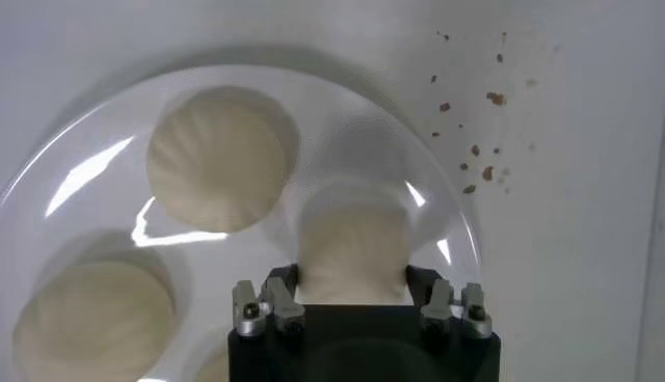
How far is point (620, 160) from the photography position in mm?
275

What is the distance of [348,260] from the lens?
22.0cm

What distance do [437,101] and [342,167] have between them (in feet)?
0.288

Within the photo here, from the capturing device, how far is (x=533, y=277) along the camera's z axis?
0.899 ft

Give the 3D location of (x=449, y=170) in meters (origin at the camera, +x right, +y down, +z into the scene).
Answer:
(0.085, -0.016, 0.255)

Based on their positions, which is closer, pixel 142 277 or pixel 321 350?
pixel 321 350

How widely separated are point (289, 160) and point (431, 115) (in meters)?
0.109

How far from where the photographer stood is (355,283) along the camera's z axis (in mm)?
218

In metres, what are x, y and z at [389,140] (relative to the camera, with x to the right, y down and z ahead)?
(0.034, -0.034, 0.221)

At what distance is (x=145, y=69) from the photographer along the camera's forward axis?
220 mm

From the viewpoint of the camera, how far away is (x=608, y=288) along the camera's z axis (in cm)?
28.5

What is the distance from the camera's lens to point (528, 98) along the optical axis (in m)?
0.259

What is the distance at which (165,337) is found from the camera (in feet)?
0.682

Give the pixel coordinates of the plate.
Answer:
[442, 181]

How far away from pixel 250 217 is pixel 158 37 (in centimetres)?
13.3

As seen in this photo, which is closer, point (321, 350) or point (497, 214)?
point (321, 350)

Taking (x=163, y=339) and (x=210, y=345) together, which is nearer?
(x=163, y=339)

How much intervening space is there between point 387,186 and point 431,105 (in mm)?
70
